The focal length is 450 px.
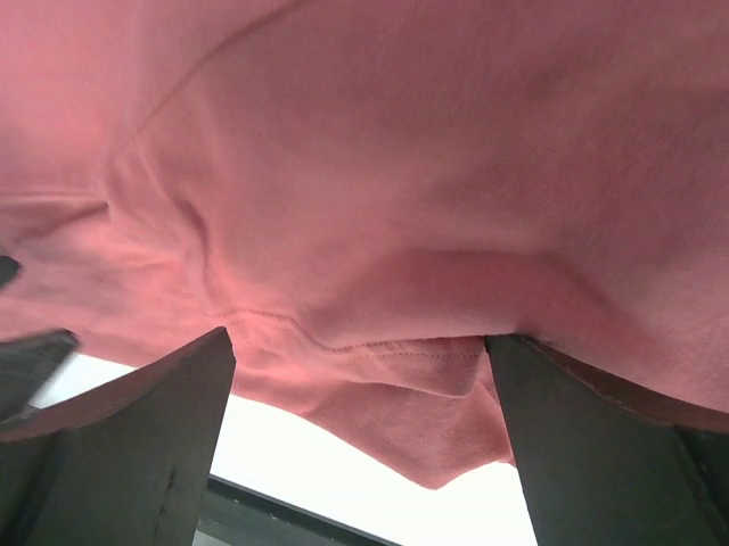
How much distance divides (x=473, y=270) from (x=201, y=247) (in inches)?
4.58

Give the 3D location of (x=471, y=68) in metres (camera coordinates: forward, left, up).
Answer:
(0.112, -0.028, 0.052)

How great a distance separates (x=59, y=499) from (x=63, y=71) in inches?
6.68

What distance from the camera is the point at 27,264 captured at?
0.840ft

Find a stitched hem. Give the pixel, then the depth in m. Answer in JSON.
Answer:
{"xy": [387, 353], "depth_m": 0.174}

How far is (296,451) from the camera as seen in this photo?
0.282 m

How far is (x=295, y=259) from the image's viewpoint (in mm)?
173

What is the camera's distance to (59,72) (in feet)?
0.567

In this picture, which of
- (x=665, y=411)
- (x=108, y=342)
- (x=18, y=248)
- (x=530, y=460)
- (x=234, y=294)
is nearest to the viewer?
(x=665, y=411)

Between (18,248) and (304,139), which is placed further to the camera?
(18,248)

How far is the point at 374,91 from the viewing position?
12.6 centimetres

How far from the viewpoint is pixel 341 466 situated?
0.893 ft

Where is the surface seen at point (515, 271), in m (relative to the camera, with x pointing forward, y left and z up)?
(0.135, -0.047, 0.000)

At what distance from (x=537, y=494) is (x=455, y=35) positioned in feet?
0.380

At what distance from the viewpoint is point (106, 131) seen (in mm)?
183

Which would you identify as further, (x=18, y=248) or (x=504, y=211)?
(x=18, y=248)

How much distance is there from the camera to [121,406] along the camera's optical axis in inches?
3.25

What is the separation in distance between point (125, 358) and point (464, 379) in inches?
8.86
